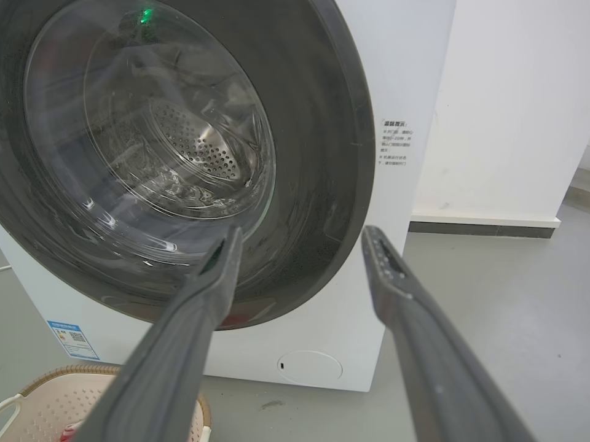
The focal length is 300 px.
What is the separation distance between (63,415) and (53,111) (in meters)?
0.495

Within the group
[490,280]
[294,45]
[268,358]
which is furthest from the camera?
[490,280]

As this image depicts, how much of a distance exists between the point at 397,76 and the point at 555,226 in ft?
3.591

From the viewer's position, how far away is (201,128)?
0.387 m

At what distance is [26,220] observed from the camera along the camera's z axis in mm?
391

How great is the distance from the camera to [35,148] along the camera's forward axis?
364mm

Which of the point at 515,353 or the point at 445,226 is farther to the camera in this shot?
the point at 445,226

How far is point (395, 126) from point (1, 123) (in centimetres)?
44.8

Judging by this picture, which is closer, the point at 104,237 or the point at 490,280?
the point at 104,237

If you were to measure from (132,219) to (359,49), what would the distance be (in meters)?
0.365

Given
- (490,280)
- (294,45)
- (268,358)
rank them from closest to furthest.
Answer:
(294,45) < (268,358) < (490,280)

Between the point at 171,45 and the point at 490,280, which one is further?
the point at 490,280

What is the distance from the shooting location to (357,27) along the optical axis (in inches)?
10.17

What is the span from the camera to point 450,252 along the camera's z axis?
3.297 ft

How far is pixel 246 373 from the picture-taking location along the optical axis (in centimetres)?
59.9

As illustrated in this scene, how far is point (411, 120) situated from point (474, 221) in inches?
35.88

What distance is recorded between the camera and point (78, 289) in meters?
0.433

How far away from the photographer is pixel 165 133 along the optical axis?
40.0 cm

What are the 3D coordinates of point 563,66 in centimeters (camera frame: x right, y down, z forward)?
(70.5, -40.7, 75.1)

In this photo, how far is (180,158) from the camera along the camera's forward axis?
16.38 inches

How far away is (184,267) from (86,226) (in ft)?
0.484

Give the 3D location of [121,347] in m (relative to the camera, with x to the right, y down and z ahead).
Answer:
(-0.344, 0.251, 0.591)

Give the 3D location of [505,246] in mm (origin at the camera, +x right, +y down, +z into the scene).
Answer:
(723, 87, 1020)
